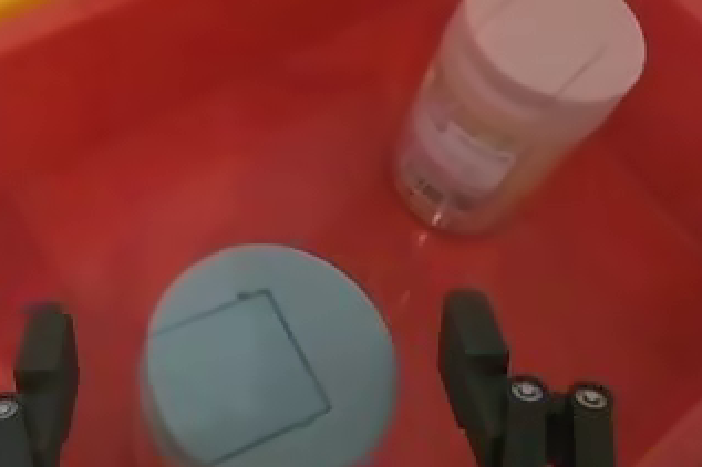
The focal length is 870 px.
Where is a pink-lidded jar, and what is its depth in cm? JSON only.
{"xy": [541, 54], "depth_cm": 22.1}
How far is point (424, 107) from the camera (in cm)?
25.3
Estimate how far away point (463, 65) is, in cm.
22.8
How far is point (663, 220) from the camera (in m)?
0.290
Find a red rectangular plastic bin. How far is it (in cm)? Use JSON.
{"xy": [198, 105], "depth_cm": 29.2}
